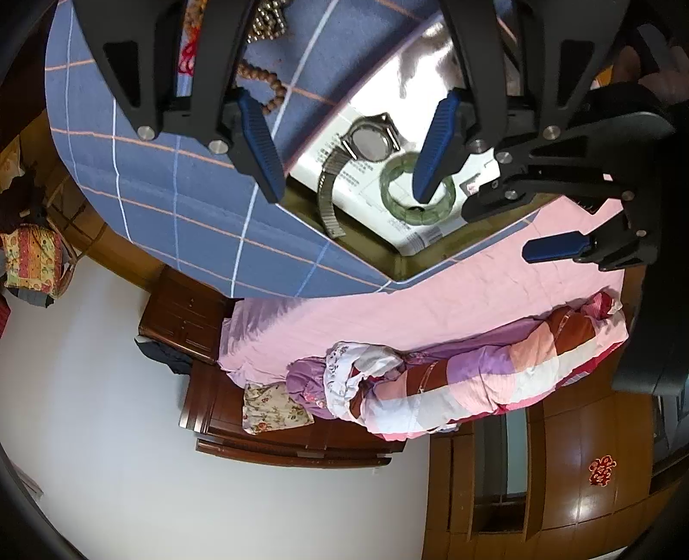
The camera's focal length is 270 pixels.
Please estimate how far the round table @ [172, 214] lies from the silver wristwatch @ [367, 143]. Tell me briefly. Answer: It comes to 23.7 centimeters.
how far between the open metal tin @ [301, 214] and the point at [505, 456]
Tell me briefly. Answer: Just about 370.0 centimeters.
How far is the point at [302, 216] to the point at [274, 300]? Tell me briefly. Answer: Just about 76.1 centimeters.
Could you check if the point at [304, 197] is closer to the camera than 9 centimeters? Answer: no
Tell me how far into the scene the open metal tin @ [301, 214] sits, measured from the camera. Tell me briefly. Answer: About 20.5 centimeters.
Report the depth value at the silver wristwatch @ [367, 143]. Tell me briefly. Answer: Maybe 18.0 centimeters.
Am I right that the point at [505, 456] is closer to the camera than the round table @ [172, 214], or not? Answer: no
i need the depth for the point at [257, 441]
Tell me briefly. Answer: 141.0 centimeters from the camera.
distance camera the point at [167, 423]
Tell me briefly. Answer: 119.7 centimeters, roughly.
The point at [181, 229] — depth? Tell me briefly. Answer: Somewhere near 27.1 centimeters.
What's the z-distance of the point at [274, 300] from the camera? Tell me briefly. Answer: 90.9 centimeters, roughly.
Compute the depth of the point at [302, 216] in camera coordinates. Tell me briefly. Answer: It's about 20.4 centimeters away.
